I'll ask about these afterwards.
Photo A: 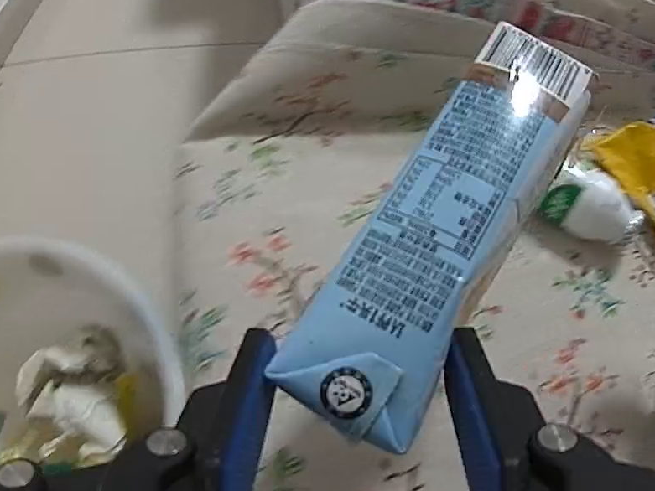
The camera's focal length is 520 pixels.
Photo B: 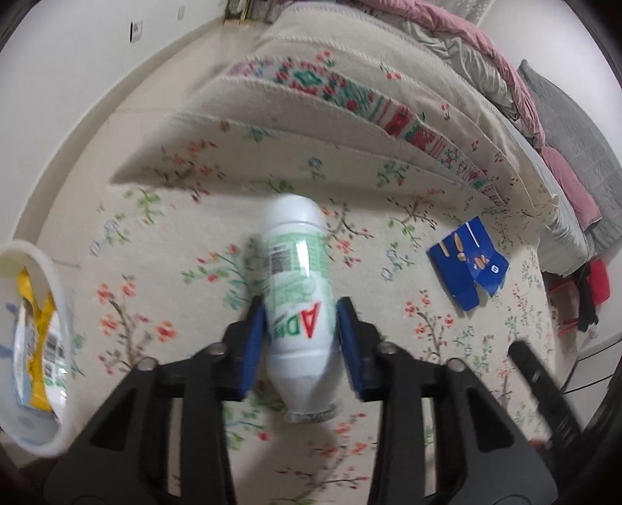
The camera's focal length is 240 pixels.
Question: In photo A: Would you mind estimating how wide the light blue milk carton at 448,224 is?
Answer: About 3.0 cm.

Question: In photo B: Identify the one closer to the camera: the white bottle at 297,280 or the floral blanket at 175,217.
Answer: The white bottle.

